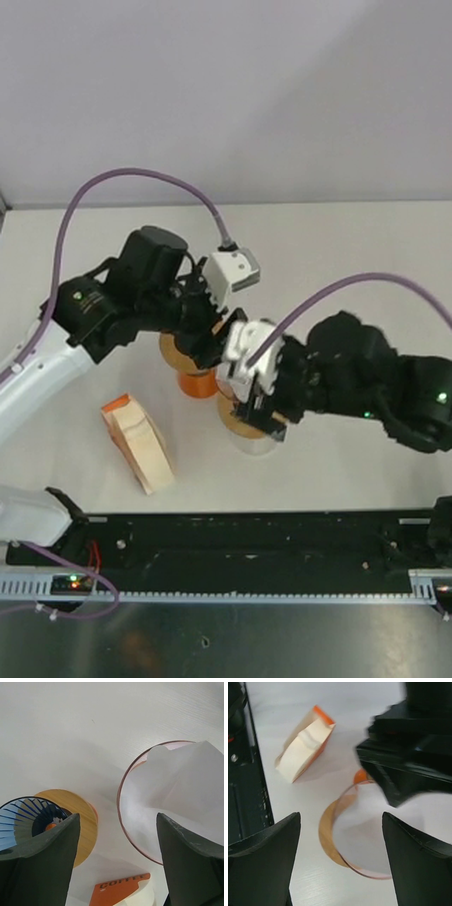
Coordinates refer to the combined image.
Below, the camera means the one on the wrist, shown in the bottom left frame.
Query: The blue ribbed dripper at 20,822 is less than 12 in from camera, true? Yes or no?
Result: Yes.
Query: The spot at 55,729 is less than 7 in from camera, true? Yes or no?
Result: No.
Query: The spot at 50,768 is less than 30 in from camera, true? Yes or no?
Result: Yes.
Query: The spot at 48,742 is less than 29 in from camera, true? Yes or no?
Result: Yes.
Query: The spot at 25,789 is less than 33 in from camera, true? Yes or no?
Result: Yes.
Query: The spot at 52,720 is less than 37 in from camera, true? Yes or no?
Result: Yes.
